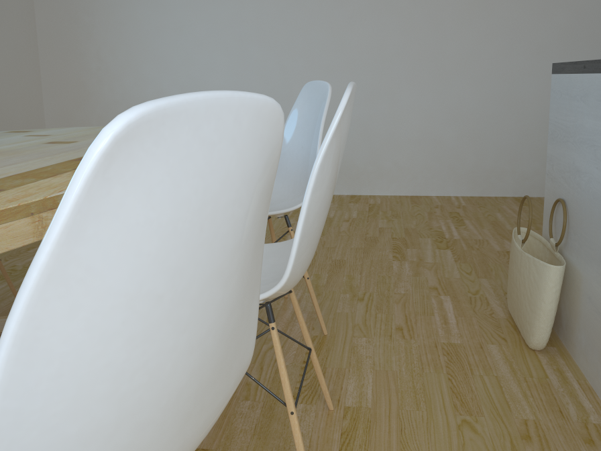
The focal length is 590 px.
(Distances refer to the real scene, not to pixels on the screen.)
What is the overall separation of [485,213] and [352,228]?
0.99 meters

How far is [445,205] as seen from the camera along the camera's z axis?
4.22m

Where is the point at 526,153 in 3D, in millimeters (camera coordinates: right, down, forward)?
(1690, -538, 4394)

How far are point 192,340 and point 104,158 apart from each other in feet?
0.77

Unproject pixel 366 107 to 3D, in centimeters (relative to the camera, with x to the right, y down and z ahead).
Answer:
(50, -90, 447)

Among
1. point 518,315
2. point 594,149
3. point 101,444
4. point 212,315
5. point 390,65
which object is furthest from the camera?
point 390,65

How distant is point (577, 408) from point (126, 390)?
1515mm

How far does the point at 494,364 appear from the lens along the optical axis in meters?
1.93

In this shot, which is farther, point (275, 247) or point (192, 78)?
point (192, 78)

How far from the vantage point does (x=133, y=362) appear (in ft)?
1.69

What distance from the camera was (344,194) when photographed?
4661 mm

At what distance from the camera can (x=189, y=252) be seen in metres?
0.52

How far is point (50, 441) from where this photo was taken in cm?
48

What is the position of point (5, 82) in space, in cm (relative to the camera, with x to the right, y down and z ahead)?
(-218, -106, 434)

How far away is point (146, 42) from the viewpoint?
4585mm

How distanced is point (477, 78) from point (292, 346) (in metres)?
3.00

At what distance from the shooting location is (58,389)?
1.53 feet

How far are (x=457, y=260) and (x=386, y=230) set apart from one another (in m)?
0.66

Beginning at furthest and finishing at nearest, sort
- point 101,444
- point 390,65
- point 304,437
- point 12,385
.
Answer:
point 390,65 > point 304,437 > point 101,444 > point 12,385

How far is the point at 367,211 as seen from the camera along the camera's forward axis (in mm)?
4075

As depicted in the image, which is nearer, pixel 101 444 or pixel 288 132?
pixel 101 444

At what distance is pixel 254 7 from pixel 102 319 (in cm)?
430

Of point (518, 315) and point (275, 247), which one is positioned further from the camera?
point (518, 315)
